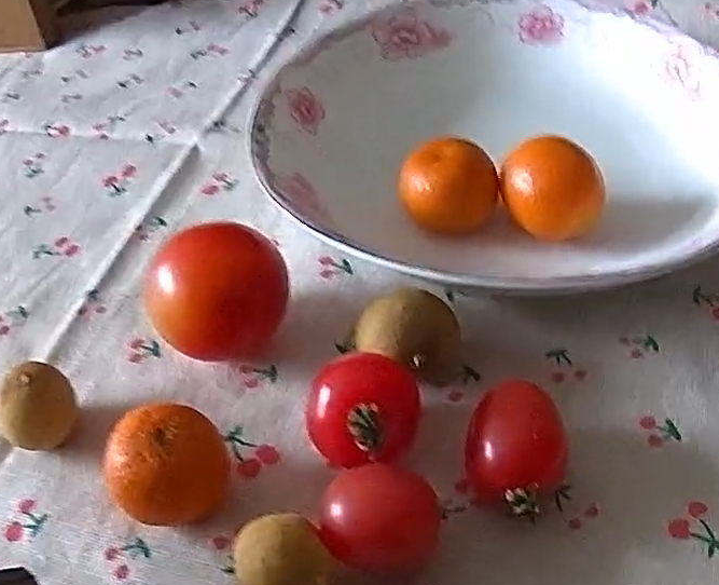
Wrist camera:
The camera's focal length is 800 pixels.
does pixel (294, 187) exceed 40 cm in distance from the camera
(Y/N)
N.
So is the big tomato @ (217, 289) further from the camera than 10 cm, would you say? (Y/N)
Y.
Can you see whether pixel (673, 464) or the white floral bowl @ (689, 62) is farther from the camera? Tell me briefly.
the white floral bowl @ (689, 62)
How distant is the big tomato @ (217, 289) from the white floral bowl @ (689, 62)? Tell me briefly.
approx 20.7 cm
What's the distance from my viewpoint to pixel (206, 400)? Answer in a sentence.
That's 23.6 cm.
